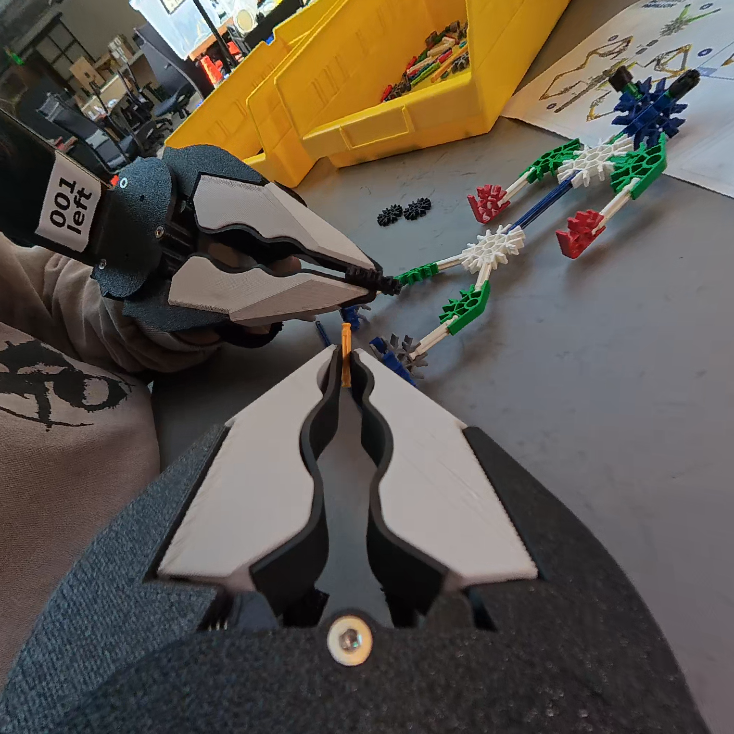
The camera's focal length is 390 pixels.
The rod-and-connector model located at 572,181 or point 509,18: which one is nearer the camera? The rod-and-connector model located at 572,181, it seems.
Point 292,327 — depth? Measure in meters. Somewhere near 0.322 meters.
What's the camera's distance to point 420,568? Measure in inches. I'd say 2.5 inches.
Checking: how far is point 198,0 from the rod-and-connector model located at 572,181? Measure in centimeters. They're about 239.3 centimeters apart.
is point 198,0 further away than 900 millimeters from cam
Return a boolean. True
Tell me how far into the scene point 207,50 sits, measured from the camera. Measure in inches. Approximately 88.5 inches.
